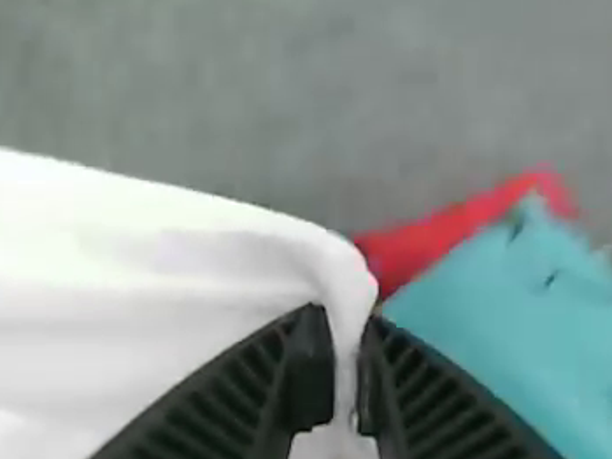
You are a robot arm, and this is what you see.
- If you stretched a string from the spot at pixel [598, 44] straight to the teal folded shirt located at [593, 361], how long would it be?
- approximately 26.7cm
- How far back from the lens is the spot at pixel [439, 363]?
- approximately 12.0cm
- What's the as-the-crow-flies distance from the spot at pixel [321, 20] to the spot at pixel [23, 34]?
- approximately 15.3cm
- Now find how far the spot at pixel [414, 440] is from the spot at pixel [416, 28].
- approximately 39.0cm
- How far apart are the spot at pixel [111, 16] and the spot at pixel [439, 363] in real space, point to point?
- approximately 33.5cm
- Give me the depth of the teal folded shirt located at [593, 361].
- approximately 31.6cm
